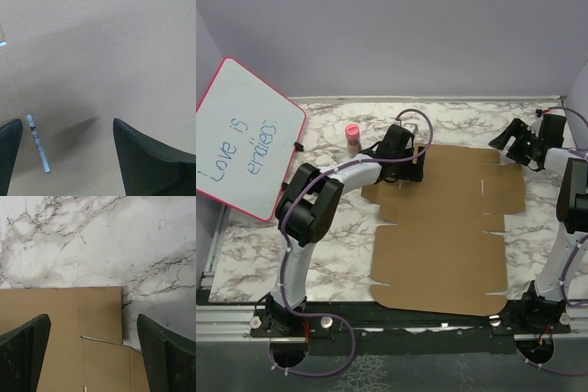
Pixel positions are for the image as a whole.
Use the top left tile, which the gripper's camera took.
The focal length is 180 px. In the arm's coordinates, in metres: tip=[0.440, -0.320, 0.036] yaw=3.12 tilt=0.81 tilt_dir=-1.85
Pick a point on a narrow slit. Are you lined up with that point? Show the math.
Narrow slit: pixel (37, 142)
Going straight down, the gripper lands at: (62, 119)
Gap right in the image ≈ -0.024 m
Gap up in the image ≈ -0.022 m
Image right, in the arm's axes = (cos(yaw), sin(yaw)) = (cos(3.12), sin(3.12)) = (-1.000, 0.022)
Image up, in the arm's axes = (-sin(yaw), cos(yaw)) = (-0.022, -1.000)
Move = gap right × image right + gap up × image up = -0.024 × (-1.000, 0.022) + (-0.022) × (-0.022, -1.000) = (0.024, 0.021) m
New position = tip + move = (0.440, -0.320) + (0.024, 0.021) = (0.464, -0.299) m
Length of the move = √(0.024² + 0.021²) = 0.032 m
Lined up (within 0.02 m)? 0.032 ≥ 0.02, so no
